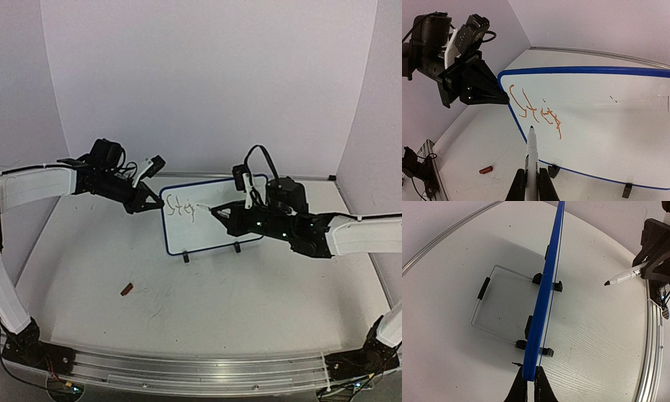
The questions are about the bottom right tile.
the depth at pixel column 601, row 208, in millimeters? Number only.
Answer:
506
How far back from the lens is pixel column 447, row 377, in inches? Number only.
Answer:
8.2
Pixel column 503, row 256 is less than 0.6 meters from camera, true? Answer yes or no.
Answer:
yes
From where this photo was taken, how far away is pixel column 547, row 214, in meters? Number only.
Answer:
0.529
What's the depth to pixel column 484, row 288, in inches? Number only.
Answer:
11.9
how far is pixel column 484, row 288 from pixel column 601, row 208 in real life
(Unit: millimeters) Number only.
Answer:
605
